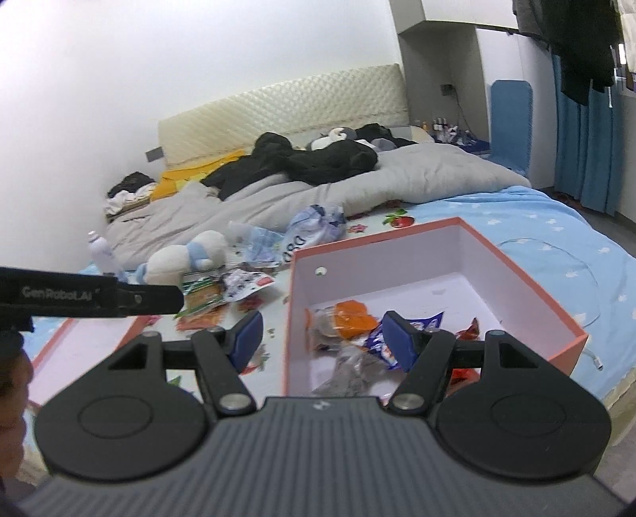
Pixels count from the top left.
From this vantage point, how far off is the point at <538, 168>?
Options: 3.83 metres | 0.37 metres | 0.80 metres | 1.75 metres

1.75 metres

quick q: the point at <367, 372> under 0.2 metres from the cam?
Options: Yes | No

No

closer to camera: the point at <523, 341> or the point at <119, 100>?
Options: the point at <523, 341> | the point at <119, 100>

the point at <523, 341>

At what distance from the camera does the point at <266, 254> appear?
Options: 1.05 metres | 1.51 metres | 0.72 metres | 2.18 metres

0.72 metres

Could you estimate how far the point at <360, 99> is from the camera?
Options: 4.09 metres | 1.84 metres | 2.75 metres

1.84 metres

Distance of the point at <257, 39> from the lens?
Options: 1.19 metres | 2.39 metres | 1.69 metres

1.69 metres

